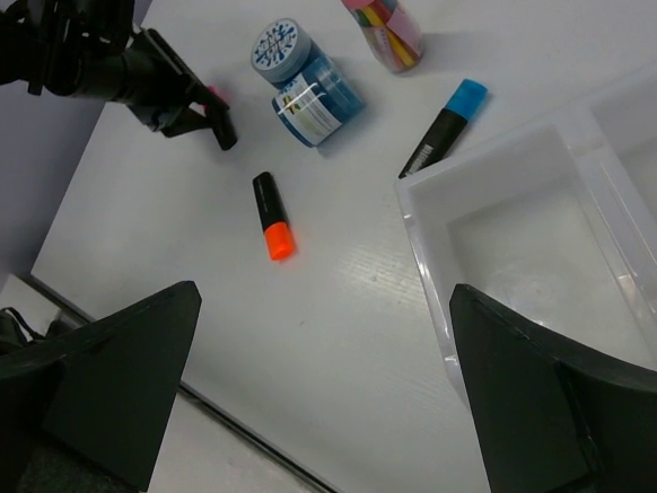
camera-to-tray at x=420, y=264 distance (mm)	288
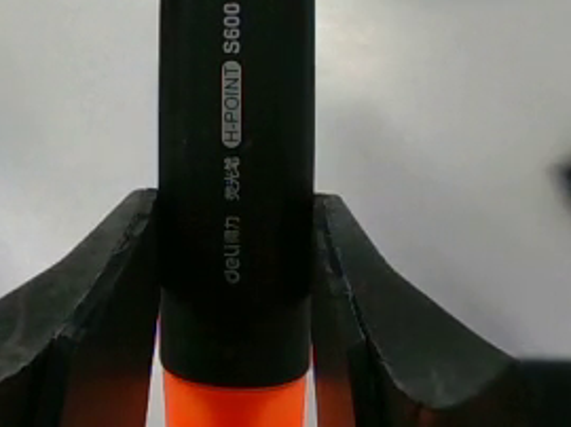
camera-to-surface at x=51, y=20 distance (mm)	321
